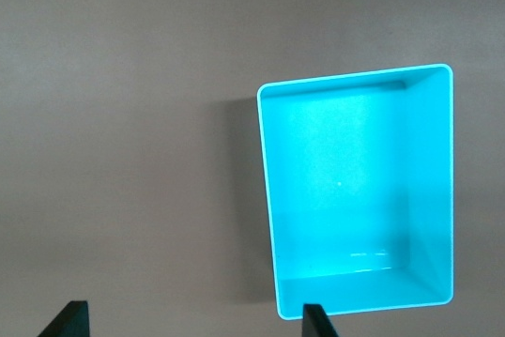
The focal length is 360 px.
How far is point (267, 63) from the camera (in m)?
0.533
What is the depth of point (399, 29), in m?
0.521
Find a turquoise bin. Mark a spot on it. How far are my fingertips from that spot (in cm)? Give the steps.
Where the fingertips would meet: at (199, 310), depth ≈ 16.4 cm
Turquoise bin: at (357, 144), depth ≈ 55.2 cm
Ahead = object depth - fingertip depth = 55.2 - 16.4 = 38.8 cm
Right of the fingertips ≈ 21.5 cm
Down from the fingertips ≈ -11.1 cm
Total distance = sqrt(ahead^2 + right^2 + down^2) = sqrt(38.8^2 + 21.5^2 + (-11.1)^2) = 45.7 cm
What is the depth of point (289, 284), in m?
0.577
